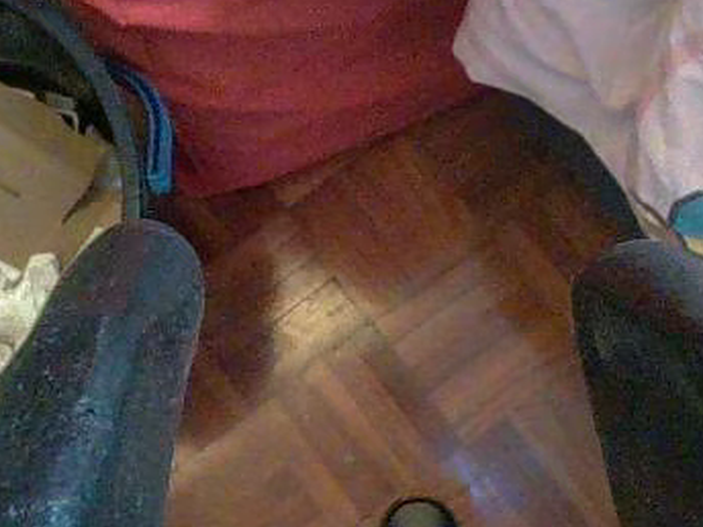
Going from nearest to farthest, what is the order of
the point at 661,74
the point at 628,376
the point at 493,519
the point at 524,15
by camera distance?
the point at 628,376
the point at 661,74
the point at 524,15
the point at 493,519

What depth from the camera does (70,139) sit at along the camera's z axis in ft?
1.788

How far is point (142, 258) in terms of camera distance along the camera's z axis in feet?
0.289

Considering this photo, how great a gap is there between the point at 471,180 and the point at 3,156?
0.372 meters

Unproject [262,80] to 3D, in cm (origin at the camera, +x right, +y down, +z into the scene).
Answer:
(-6.0, -12.0, 53.5)

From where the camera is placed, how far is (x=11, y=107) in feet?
1.723

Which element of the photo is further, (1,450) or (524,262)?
(524,262)

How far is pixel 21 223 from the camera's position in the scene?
555mm

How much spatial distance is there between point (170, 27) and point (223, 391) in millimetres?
328

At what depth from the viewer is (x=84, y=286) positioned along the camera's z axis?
3.20 inches

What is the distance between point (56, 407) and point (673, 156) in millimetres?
375

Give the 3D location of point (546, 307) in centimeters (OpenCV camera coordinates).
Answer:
(15.8, 3.5, 68.4)

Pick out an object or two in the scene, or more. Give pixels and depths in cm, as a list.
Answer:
- wooden floor (344, 356): 68.5 cm

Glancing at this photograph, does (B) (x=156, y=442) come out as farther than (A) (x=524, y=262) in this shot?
No

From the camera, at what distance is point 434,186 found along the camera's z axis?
70.4cm

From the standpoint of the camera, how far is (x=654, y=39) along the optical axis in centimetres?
39.1

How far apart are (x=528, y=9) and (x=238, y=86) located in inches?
7.72

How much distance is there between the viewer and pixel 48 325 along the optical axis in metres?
0.076
